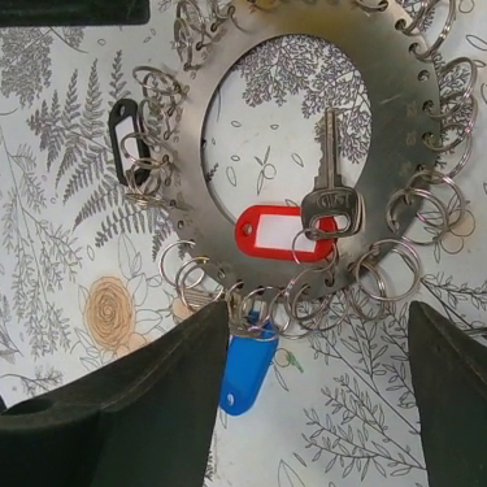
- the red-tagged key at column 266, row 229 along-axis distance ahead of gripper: 6.3 cm.
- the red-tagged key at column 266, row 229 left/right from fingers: Left 2.2 cm.
